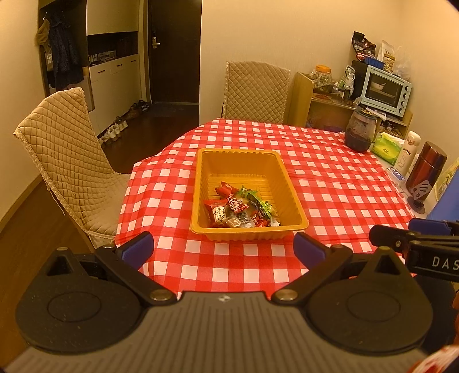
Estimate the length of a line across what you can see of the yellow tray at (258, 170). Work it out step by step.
Actual span ≈ 21.7 cm
Edge pixels: (193, 194), (297, 196)
Apparent span = √((297 - 193)² + (196 - 194)²) = 104 px
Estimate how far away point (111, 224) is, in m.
0.85
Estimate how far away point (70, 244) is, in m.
1.20
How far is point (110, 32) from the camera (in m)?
1.84
